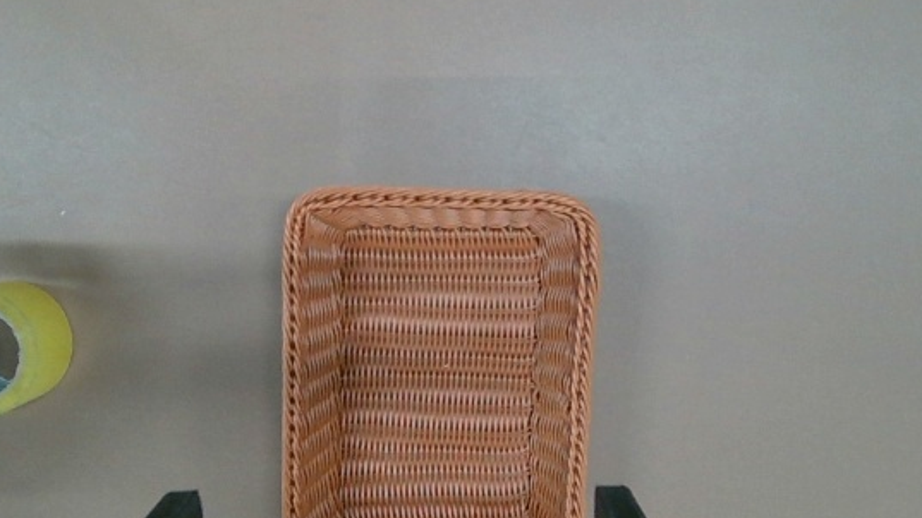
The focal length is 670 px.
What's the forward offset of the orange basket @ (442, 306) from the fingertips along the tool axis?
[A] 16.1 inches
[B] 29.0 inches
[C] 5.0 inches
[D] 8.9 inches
[A] 16.1 inches
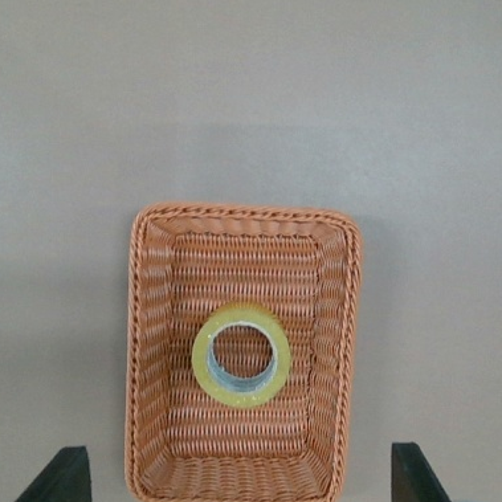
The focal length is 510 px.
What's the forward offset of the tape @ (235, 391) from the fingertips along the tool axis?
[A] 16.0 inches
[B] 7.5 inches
[A] 16.0 inches
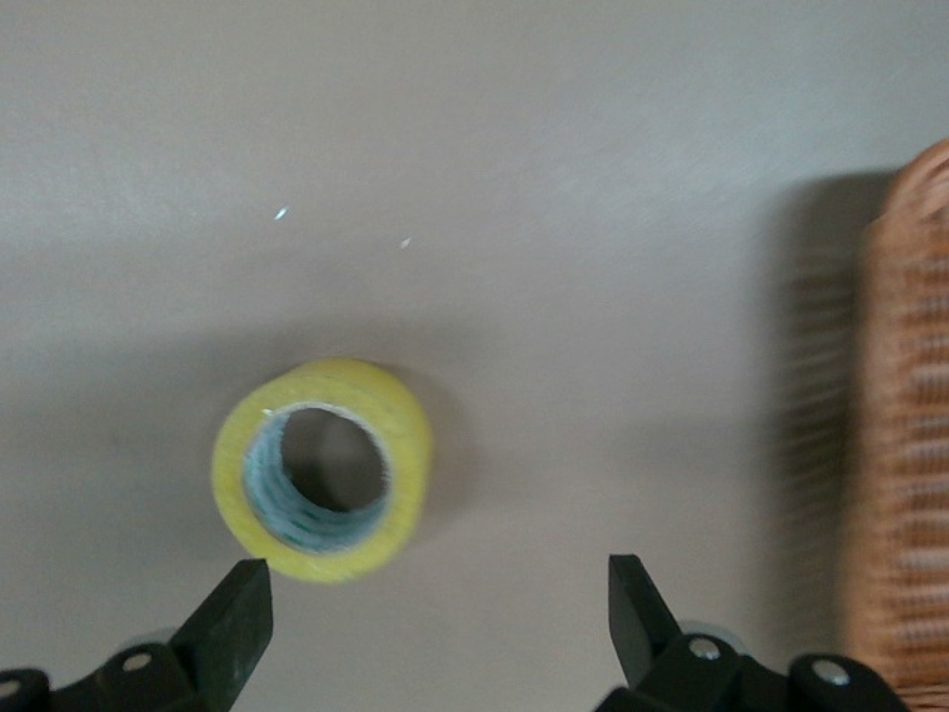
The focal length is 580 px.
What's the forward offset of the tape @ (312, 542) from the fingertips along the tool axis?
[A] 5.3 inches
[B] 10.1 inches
[A] 5.3 inches
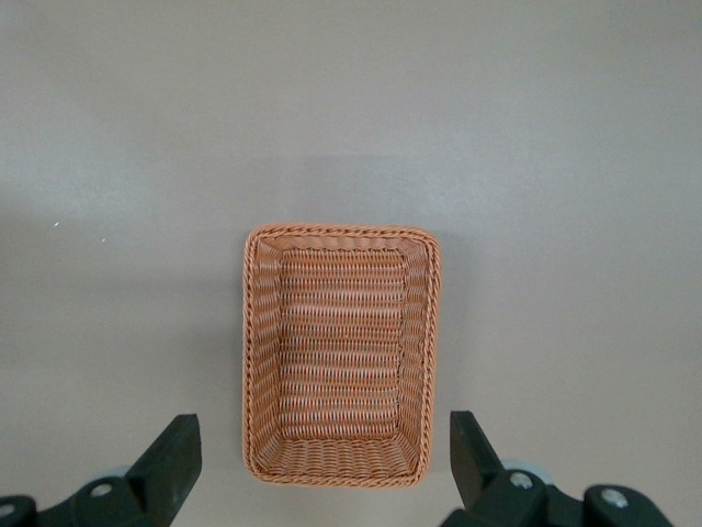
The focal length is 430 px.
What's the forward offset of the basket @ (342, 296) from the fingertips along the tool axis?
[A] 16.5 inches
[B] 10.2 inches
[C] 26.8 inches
[A] 16.5 inches
